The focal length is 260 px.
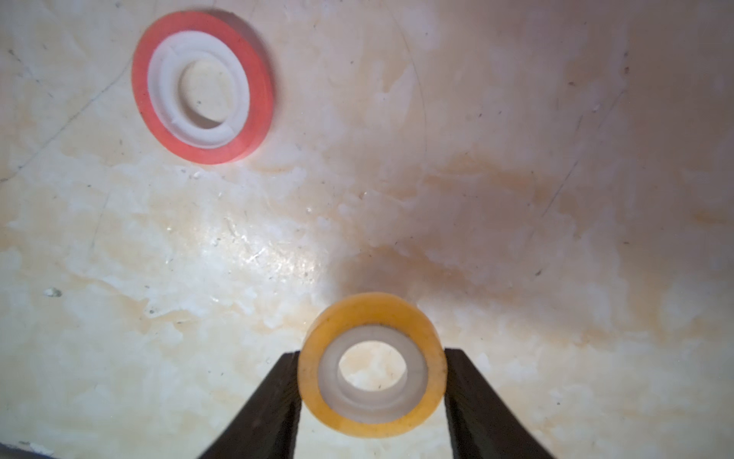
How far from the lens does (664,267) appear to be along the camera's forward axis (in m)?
0.129

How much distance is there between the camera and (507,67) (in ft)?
0.356

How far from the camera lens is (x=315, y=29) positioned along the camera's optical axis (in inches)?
4.13

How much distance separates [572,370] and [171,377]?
222 millimetres

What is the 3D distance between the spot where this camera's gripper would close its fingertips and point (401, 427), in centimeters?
2.3

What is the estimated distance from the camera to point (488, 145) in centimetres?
11.5

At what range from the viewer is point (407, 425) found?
9.7 centimetres

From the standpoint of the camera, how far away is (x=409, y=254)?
0.126 m

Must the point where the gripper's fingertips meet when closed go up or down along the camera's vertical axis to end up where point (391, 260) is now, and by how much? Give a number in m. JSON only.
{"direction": "up", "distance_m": 0.035}

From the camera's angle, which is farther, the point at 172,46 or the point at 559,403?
the point at 559,403

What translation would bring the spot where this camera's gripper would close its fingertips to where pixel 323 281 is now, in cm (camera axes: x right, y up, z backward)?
(-2.4, 2.5, -3.4)

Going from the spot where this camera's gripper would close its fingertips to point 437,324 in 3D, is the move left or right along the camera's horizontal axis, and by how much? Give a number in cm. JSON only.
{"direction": "right", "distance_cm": 3.5}

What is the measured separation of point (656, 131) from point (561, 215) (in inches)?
2.01

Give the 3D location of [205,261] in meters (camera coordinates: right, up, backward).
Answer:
(-0.081, -0.017, -0.126)

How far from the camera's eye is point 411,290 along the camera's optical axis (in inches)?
5.15

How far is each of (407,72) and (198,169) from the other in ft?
0.331

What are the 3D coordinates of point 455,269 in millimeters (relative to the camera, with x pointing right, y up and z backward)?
(43, -20, -128)

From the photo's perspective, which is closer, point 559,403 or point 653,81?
point 653,81

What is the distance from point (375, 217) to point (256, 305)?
0.075 meters

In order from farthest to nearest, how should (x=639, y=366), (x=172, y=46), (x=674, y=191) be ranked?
(x=639, y=366), (x=674, y=191), (x=172, y=46)

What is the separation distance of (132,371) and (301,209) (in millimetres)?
129

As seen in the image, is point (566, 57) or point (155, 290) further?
point (155, 290)

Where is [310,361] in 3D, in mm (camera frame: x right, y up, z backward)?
(-20, -42, -86)

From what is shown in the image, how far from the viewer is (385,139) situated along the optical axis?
0.375 feet

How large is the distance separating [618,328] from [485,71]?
0.142 meters

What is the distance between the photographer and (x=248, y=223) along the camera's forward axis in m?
0.122

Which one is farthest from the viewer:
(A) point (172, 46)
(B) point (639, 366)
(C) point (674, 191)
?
(B) point (639, 366)
